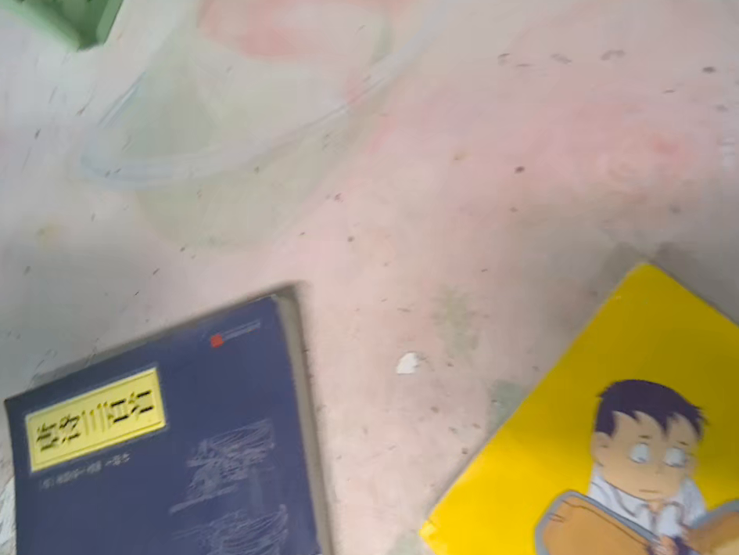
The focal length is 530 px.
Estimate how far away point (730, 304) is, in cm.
22.1
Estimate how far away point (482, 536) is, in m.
0.22
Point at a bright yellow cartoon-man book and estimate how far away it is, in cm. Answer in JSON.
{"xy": [680, 468], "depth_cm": 19.6}
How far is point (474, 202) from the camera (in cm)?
26.9
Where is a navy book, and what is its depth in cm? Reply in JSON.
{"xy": [164, 445], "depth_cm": 28.0}
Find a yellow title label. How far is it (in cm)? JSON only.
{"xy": [117, 412], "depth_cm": 29.1}
